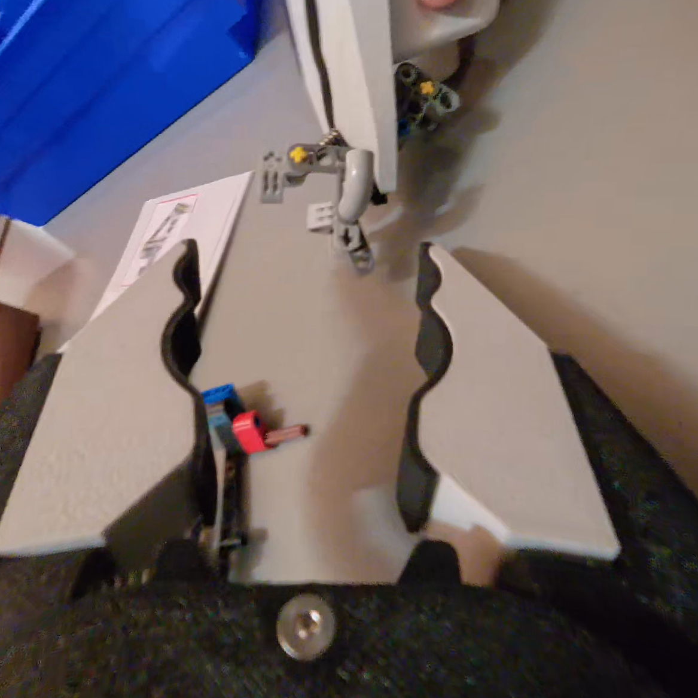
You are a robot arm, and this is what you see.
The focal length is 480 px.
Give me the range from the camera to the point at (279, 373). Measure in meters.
0.191 meters
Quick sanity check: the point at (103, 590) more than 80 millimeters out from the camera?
No
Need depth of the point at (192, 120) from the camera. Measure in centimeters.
30.4 centimeters
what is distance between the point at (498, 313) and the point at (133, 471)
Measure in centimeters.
7.7 centimeters
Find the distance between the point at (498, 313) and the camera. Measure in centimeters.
10.6 centimeters
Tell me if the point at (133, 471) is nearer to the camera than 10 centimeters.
Yes
